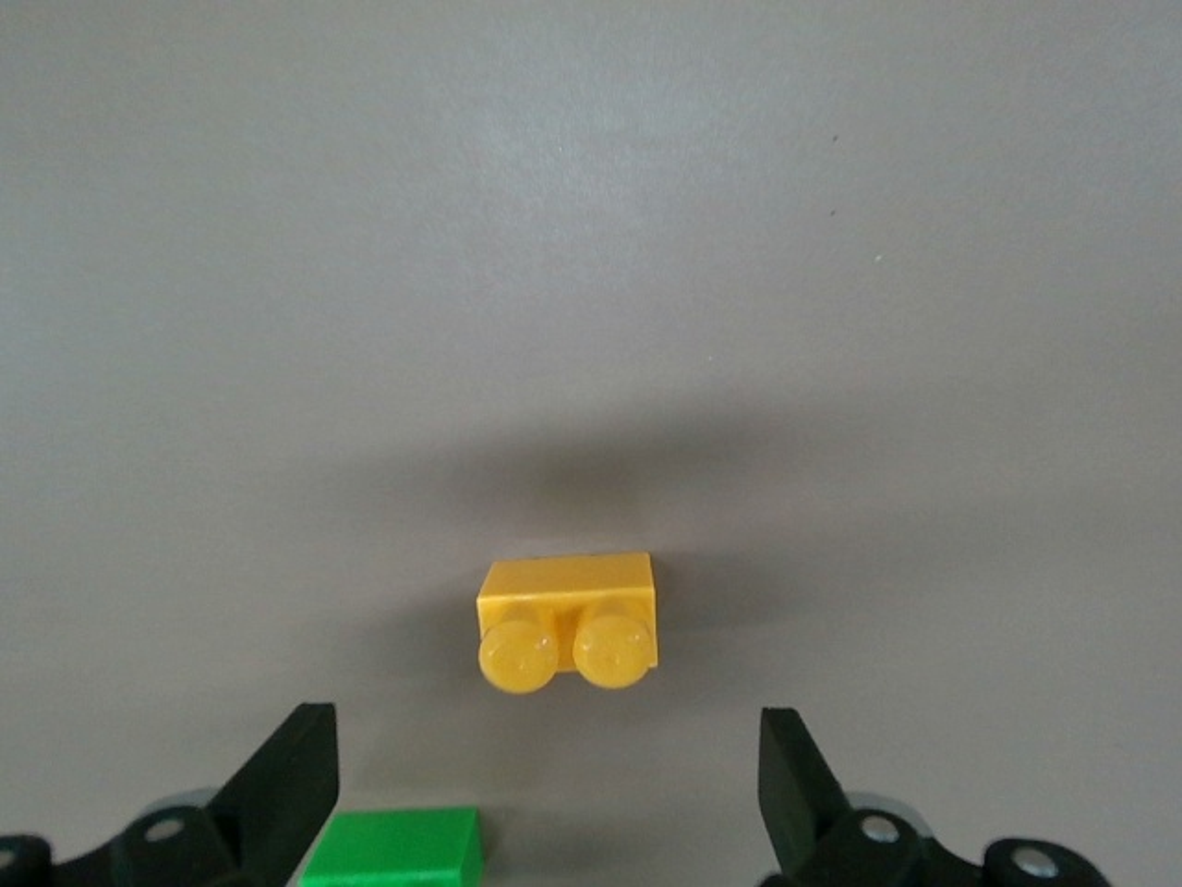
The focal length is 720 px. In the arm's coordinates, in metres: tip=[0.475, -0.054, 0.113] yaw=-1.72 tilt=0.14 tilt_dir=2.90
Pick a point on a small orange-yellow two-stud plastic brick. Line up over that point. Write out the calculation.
Small orange-yellow two-stud plastic brick: at (556, 614)
Where the gripper would land: (574, 538)
Offset right in the image ~ -0.006 m
Offset up in the image ~ -0.016 m
Image right, in the arm's axes = (cos(yaw), sin(yaw)) = (cos(-1.72), sin(-1.72)) = (-0.149, -0.989)
Image up, in the arm's axes = (-sin(yaw), cos(yaw)) = (0.989, -0.149)
Move = offset right * image right + offset up * image up = -0.006 * (-0.149, -0.989) + (-0.016) * (0.989, -0.149) = (-0.015, 0.008) m
Target = tip + move = (0.475, -0.054) + (-0.015, 0.008) = (0.460, -0.046) m
Length of the move = sqrt((-0.015)**2 + 0.008**2) = 0.017 m
Lined up already (within 0.02 m)? 0.017 < 0.02, so yes
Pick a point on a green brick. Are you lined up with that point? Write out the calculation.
Green brick: at (375, 849)
Where the gripper would land: (574, 538)
Offset right in the image ~ -0.083 m
Offset up in the image ~ -0.125 m
Image right, in the arm's axes = (cos(yaw), sin(yaw)) = (cos(-1.72), sin(-1.72)) = (-0.149, -0.989)
Image up, in the arm's axes = (-sin(yaw), cos(yaw)) = (0.989, -0.149)
Move = offset right * image right + offset up * image up = -0.083 * (-0.149, -0.989) + (-0.125) * (0.989, -0.149) = (-0.111, 0.101) m
Target = tip + move = (0.475, -0.054) + (-0.111, 0.101) = (0.364, 0.047) m
Length of the move = sqrt((-0.111)**2 + 0.101**2) = 0.150 m
Lined up (within 0.02 m)? 0.150 >= 0.02, so no
